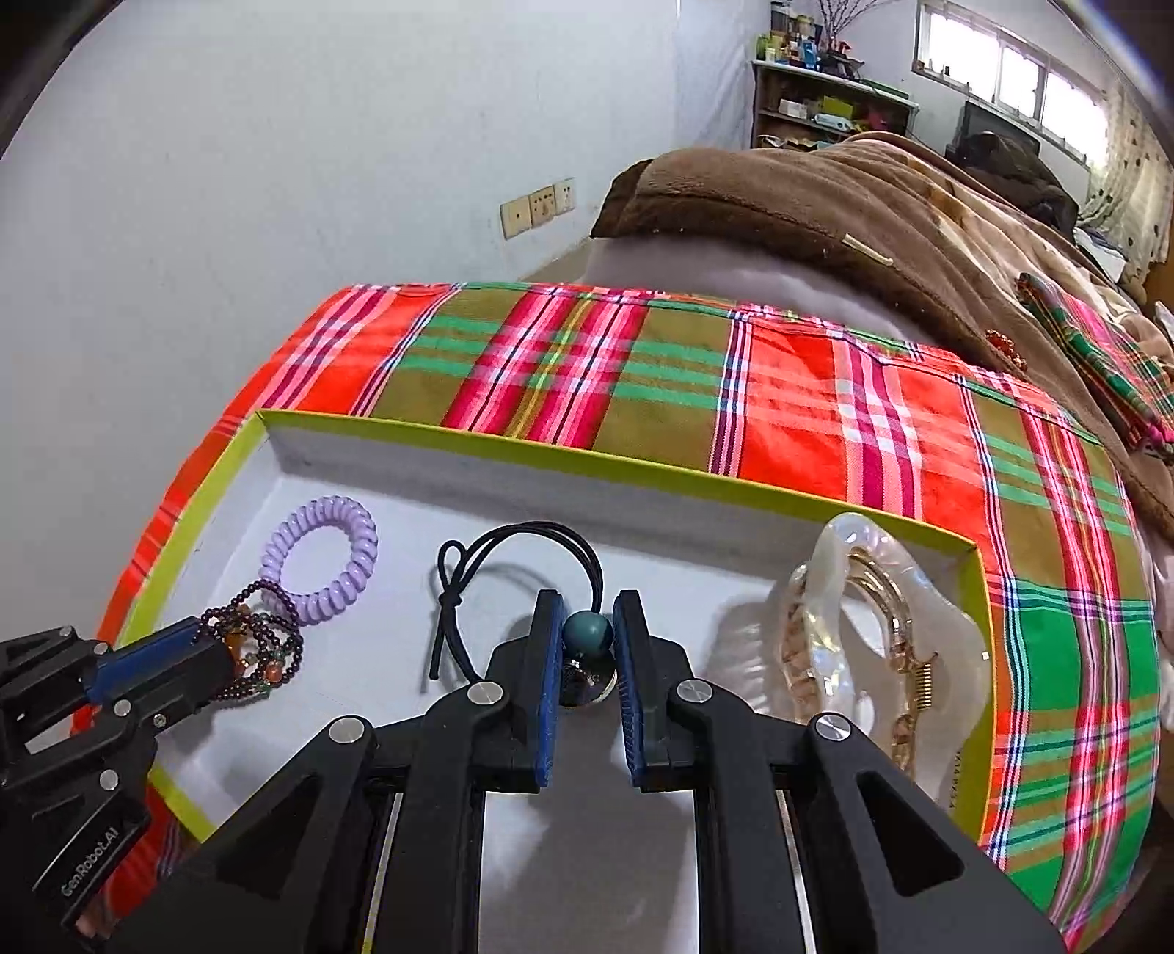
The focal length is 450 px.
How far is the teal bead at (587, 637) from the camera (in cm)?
11.5
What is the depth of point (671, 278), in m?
0.304
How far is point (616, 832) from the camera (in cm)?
9.5
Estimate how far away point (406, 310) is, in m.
0.236
